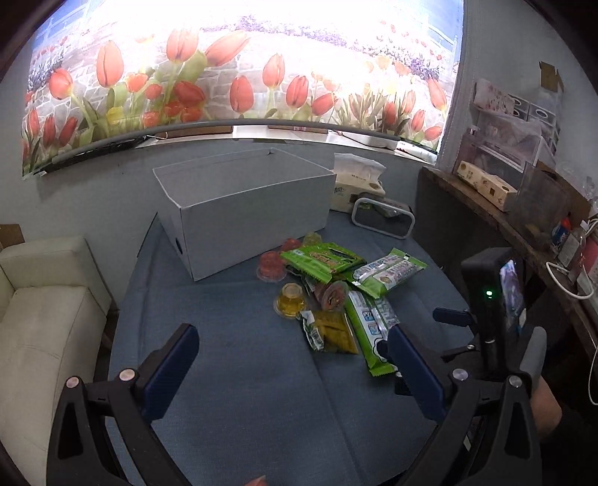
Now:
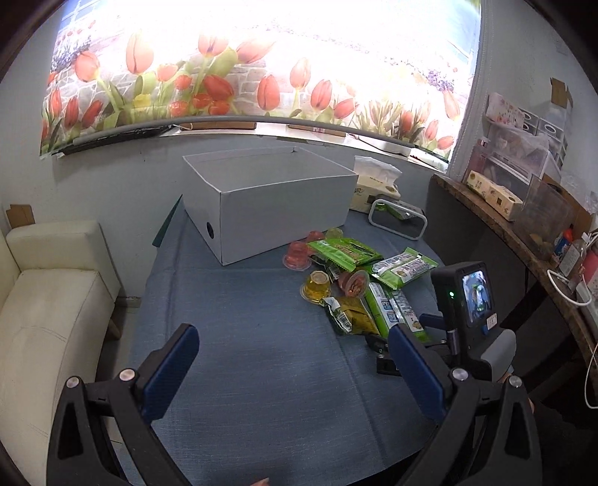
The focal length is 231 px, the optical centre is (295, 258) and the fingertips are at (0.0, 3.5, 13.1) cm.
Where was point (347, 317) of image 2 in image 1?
[319, 334]
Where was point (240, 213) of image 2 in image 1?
[208, 226]
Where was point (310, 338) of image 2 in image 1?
[285, 356]
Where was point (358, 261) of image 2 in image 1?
[336, 270]
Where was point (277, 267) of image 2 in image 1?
[251, 280]
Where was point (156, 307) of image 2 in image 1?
[130, 327]
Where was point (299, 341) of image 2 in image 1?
[271, 361]
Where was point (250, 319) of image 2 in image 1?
[221, 338]
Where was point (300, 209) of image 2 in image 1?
[272, 216]
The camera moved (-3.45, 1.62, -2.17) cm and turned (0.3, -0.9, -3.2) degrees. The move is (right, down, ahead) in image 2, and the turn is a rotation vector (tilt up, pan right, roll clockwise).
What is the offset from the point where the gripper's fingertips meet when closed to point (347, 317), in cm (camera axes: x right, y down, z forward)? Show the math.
In image 1: (319, 334)
Lens distortion: small
Without the rotation = (319, 334) rotated by (-0.3, 0.9, 3.2) degrees = (318, 337)
Parallax in x = 318 - 347 = -29 px
Pixels from centre = 318 - 295 = 23 px
Depth = (focal length · move right - pixels from centre · move ahead) / parallax = (231 · (-3.45) - 23 · (-2.17)) / (-29) = (-796.95 - (-49.91)) / (-29) = -747.04 / (-29) = 25.8 cm
Right of the camera ≈ 6.0 cm
Down from the camera ≈ 6.9 cm
Offset = (right, down, depth) - fingertips = (6.0, 6.9, 25.8) - (0.0, 3.5, 13.1) = (6.0, 3.4, 12.7) cm
Between the fingers? no
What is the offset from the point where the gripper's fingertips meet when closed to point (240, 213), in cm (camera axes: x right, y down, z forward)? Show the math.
In image 1: (208, 226)
Lens distortion: too large to triangulate
Depth ≈ 30.0 cm
Right of the camera ≈ -7.4 cm
Down from the camera ≈ -6.1 cm
Offset = (right, down, depth) - fingertips = (-7.4, -6.1, 30.0) - (0.0, 3.5, 13.1) = (-7.4, -9.6, 16.9) cm
Between the fingers? no
